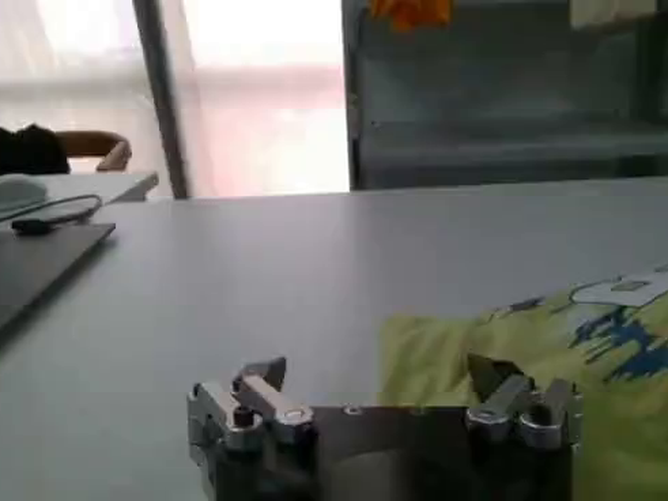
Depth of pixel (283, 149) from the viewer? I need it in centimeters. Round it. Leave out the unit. 173
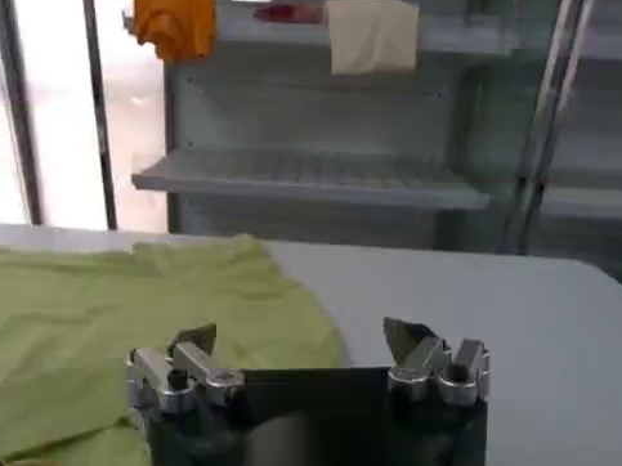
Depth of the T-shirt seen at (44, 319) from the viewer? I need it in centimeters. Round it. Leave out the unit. 35
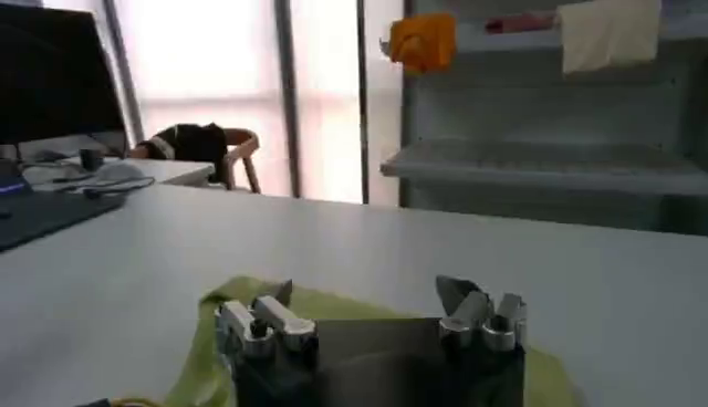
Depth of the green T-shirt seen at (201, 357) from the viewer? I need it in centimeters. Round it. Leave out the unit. 29
